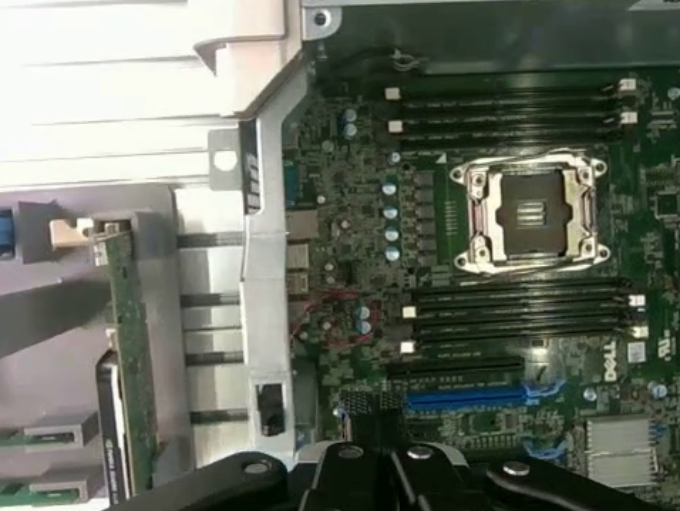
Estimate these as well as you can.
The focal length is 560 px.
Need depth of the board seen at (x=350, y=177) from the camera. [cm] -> 35.7 centimetres
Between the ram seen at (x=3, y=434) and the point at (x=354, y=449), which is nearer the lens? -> the point at (x=354, y=449)
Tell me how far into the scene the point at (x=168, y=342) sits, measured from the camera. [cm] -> 37.5 centimetres
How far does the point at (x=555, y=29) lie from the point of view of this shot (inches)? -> 10.8 inches
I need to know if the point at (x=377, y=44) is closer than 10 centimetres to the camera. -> no
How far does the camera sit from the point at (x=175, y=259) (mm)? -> 375 millimetres
